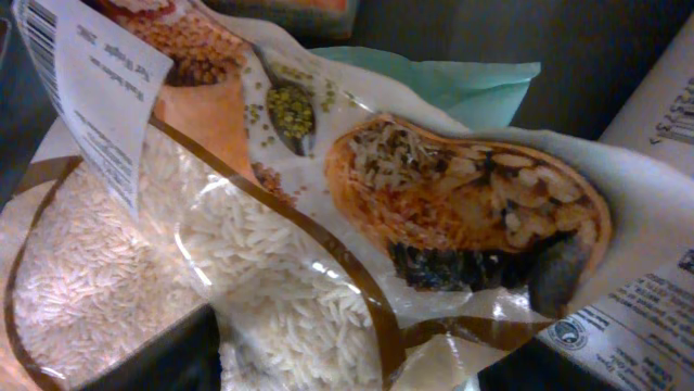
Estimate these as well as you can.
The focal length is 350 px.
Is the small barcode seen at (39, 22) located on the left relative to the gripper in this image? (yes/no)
yes

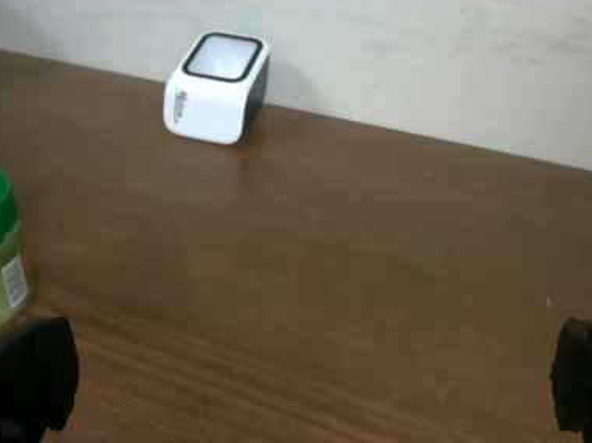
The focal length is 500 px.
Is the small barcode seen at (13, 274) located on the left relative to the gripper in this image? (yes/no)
yes

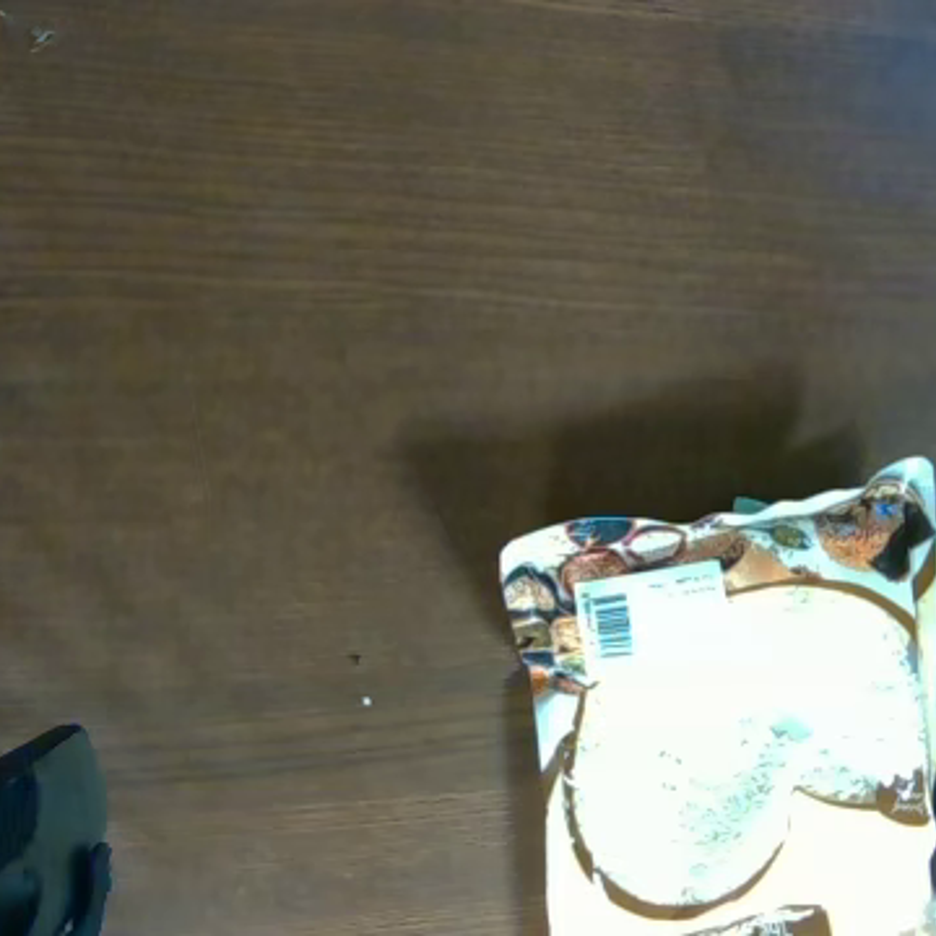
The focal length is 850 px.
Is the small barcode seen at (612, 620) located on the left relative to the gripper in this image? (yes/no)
no

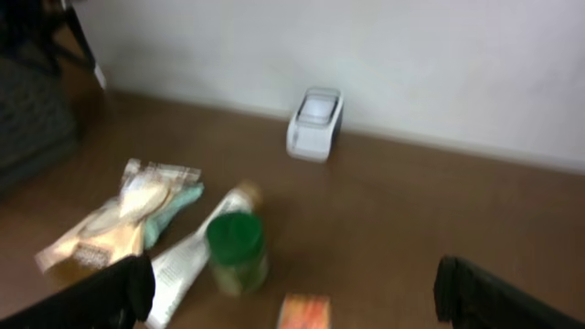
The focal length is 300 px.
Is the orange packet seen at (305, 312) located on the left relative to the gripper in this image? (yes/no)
no

